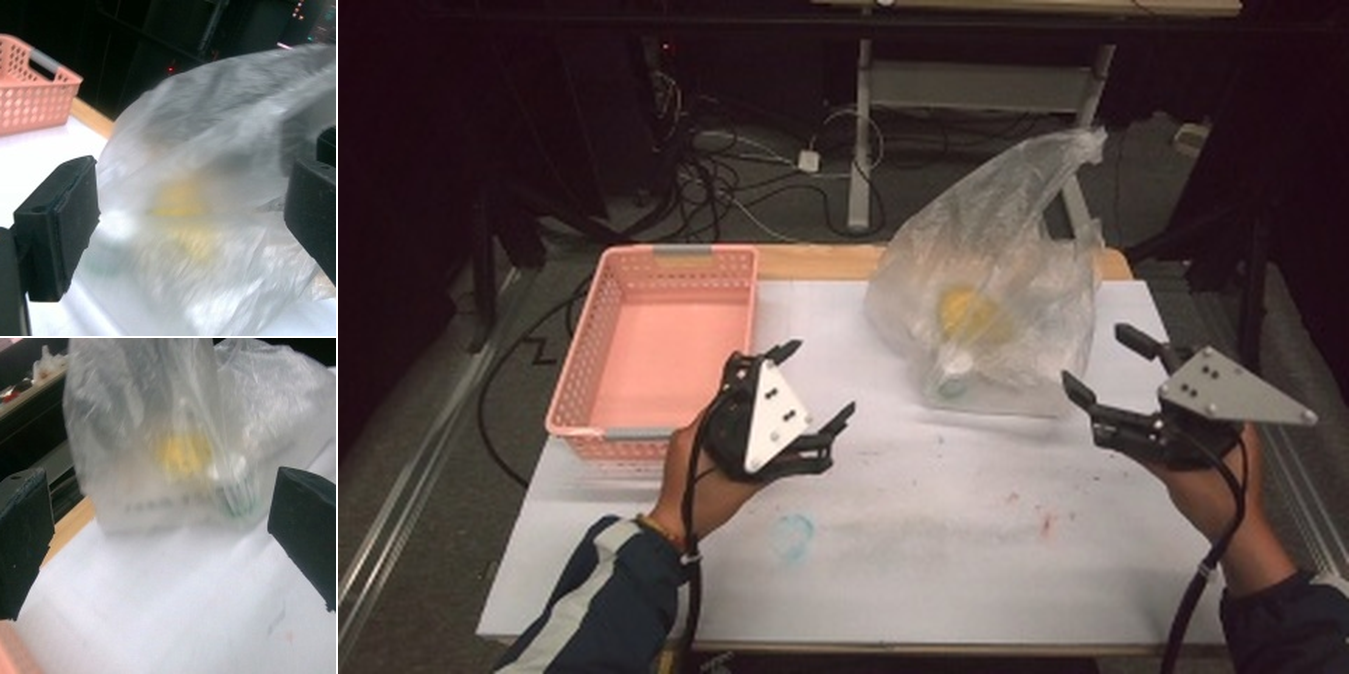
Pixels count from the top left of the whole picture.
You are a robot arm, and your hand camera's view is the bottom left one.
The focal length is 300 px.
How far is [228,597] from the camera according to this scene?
26.6 cm

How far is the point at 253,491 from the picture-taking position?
30.7cm

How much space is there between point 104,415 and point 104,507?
113mm

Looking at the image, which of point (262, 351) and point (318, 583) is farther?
point (262, 351)

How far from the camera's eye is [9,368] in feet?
4.566

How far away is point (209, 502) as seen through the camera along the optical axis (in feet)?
1.054

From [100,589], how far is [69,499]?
1.727 meters

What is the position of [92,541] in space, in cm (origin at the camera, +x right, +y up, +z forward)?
(-10.0, -4.7, 39.7)

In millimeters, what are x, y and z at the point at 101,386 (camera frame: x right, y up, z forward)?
(-63, 113, 284)

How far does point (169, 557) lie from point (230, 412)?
161mm

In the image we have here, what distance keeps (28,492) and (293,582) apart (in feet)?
0.756

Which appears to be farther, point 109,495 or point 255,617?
point 109,495

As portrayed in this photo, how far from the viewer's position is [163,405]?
0.285 meters

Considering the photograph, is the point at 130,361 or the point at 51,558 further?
the point at 51,558

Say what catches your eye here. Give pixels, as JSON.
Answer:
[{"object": "bag", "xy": [192, 429]}]

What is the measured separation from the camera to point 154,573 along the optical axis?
12.43 inches

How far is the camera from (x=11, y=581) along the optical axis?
0.248 ft

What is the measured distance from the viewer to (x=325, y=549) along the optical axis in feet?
0.283
